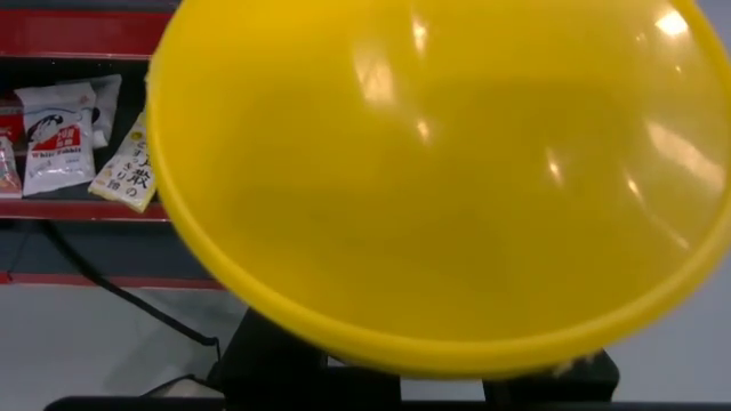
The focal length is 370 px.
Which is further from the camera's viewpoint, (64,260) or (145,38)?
(64,260)

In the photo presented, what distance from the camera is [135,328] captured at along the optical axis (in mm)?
1088

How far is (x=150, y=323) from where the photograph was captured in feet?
3.587

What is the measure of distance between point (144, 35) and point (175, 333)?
37.60 inches

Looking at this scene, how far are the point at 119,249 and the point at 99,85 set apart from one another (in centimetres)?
50.1

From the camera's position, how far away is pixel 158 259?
42.20 inches

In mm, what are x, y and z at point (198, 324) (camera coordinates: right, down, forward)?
(-476, 338, 1092)

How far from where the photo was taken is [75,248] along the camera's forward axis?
1.089 meters

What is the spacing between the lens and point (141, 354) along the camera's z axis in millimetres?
1062

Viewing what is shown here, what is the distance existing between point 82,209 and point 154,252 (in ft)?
1.234

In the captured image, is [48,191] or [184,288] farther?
[184,288]

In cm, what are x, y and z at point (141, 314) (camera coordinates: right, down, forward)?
(-64.7, 31.1, 110.2)

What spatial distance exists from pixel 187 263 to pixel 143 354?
28.4cm

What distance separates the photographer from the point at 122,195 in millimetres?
697

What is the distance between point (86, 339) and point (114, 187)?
64.5 cm

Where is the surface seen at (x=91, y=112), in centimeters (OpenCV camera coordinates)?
(-54.4, -19.3, 75.6)

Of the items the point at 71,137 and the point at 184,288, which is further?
the point at 184,288

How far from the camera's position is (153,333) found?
1082mm

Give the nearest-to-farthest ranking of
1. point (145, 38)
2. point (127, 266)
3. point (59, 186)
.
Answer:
point (145, 38) < point (59, 186) < point (127, 266)

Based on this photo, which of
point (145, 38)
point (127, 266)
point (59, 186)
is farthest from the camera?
point (127, 266)

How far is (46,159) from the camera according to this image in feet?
2.375

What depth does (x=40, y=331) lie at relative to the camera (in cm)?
108.5

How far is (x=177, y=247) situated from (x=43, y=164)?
41.9 cm
